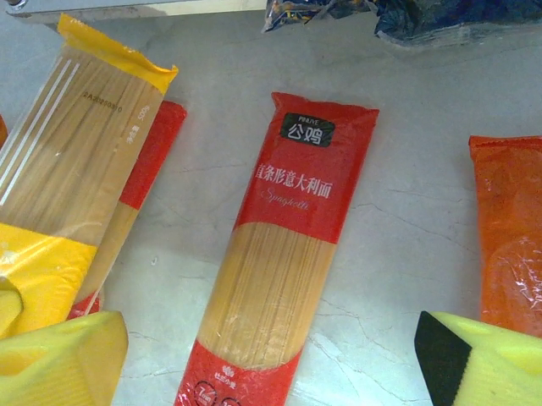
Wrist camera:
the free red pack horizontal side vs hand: Right
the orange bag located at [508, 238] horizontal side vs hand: Right
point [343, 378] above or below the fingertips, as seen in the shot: Below
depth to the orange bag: 19.0 centimeters
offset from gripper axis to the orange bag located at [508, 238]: Right: 13.7 centimeters, down: 2.9 centimeters
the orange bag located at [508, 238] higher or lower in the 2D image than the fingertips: Higher
